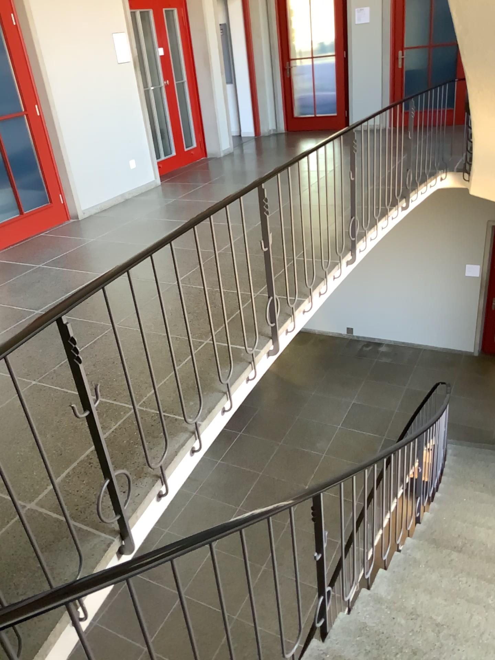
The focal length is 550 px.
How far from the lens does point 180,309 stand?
221 cm

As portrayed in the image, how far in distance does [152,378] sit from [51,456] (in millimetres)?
666

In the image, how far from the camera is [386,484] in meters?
3.20

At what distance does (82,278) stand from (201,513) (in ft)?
7.77

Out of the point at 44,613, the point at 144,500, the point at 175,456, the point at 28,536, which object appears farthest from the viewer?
the point at 175,456

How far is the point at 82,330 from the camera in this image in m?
3.25

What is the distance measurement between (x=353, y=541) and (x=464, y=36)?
2.58 m

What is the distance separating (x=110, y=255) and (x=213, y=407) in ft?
8.22

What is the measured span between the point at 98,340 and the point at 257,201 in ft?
4.02

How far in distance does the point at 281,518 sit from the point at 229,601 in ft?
1.10

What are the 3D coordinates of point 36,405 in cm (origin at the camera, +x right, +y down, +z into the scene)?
(-103, 40, 269)

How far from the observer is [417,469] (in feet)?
13.2

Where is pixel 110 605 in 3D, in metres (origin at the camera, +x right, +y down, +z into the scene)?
(-0.46, 0.95, 1.84)

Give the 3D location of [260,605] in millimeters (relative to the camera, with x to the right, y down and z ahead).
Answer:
(50, 1000, 1928)

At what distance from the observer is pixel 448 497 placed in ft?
16.0

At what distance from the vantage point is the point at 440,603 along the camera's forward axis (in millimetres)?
3004

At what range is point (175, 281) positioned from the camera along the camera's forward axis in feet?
7.44

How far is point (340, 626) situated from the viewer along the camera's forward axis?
2.61m

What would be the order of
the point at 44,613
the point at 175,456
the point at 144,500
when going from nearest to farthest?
the point at 44,613
the point at 144,500
the point at 175,456

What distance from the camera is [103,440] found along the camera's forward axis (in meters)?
2.37

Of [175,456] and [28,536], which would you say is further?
[175,456]

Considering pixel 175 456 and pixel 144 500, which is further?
pixel 175 456
